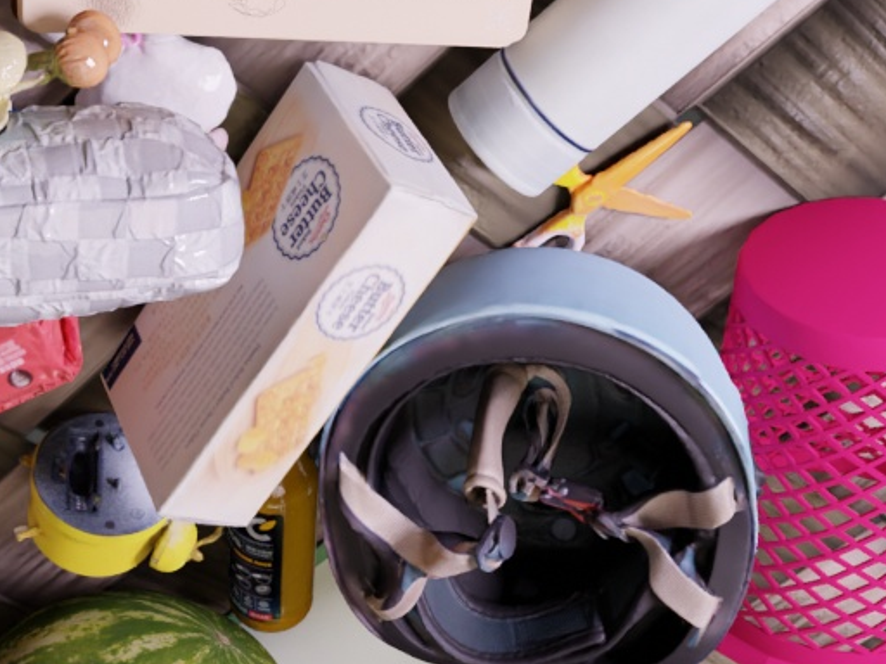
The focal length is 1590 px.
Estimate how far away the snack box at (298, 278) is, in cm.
76.1
